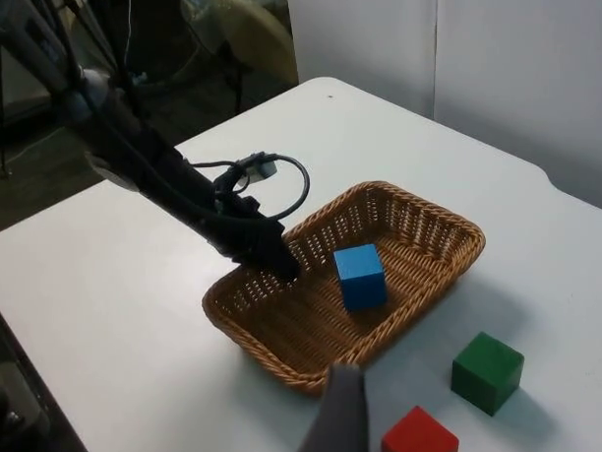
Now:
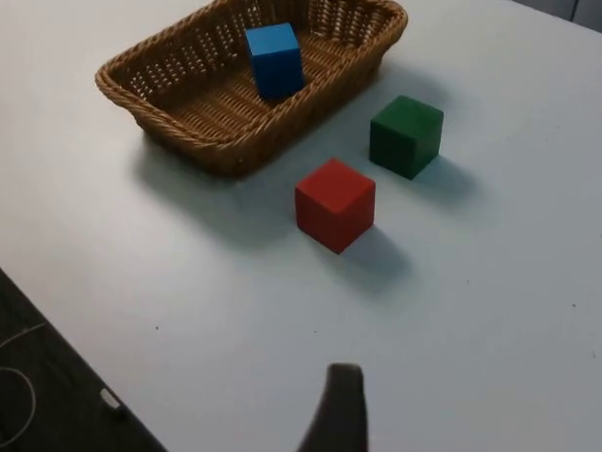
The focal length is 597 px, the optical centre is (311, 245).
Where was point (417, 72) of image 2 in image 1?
[495, 284]
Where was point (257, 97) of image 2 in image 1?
[343, 310]
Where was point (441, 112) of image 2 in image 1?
[521, 355]
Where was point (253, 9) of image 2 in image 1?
[340, 220]
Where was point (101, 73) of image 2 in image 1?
[208, 299]
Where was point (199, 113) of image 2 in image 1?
[291, 327]
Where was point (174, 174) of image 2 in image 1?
[267, 393]
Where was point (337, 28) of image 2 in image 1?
[418, 236]
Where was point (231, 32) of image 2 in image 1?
[320, 243]
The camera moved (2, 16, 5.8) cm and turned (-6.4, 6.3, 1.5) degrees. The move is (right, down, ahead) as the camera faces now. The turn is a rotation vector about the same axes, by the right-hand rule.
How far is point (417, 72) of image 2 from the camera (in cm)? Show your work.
Same point in image 1: (495, 284)
Lens distortion: small
With the camera's turn undone = (495, 284) rotated by (6.4, -6.3, -1.5) degrees = (425, 213)
Disparity in y = 213 − 72 = 141 px
Pixels from centre = 213 − 245 = -32 px
Depth = (focal length × move down − pixels from centre × move ahead) / disparity = (597 × 16 − (-32) × 5.8) / 141 = (9552 − (-185.6)) / 141 = 9737.6 / 141 = 69.1 cm
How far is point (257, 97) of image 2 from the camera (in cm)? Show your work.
Same point in image 1: (343, 310)
Lens distortion: small
With the camera's turn undone = (343, 310) rotated by (6.4, -6.3, -1.5) degrees = (278, 243)
Disparity in y = 243 − 97 = 146 px
Pixels from centre = 243 − 245 = -2 px
Depth = (focal length × move down − pixels from centre × move ahead) / disparity = (597 × 16 − (-2) × 5.8) / 146 = (9552 − (-11.6)) / 146 = 9563.6 / 146 = 65.5 cm
